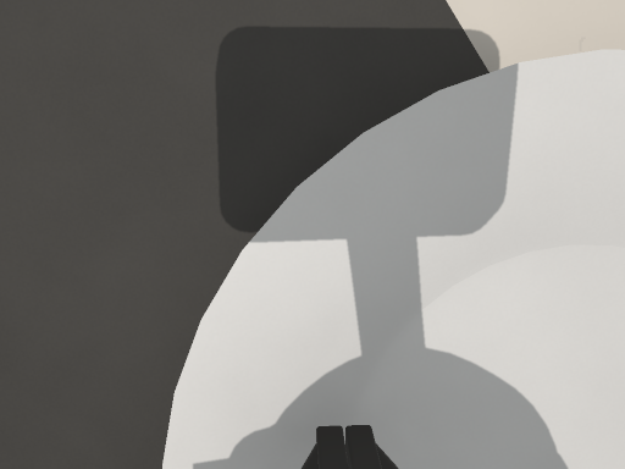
(1) What's the distance from my viewpoint to the point at (10, 235)? Give it in cm. Reply in plain English.
Solution: It's roughly 13.5 centimetres from the lens.
(2) is the point at (551, 148) closer than 19 centimetres to the camera
Answer yes or no.
Solution: Yes.
(3) Find the distance between the point at (170, 69) and the point at (479, 430). Give it in cm. Reply in plain English.
Solution: They're about 12.8 centimetres apart.
(4) How distant is the point at (451, 224) from the point at (551, 148)? Give it in cm. Reply in plain English.
Solution: It's about 3.0 centimetres.
(5) Any idea how far the point at (82, 156) is from the point at (191, 126)? Give it in cm. Reply in plain English.
Solution: I get 2.9 centimetres.
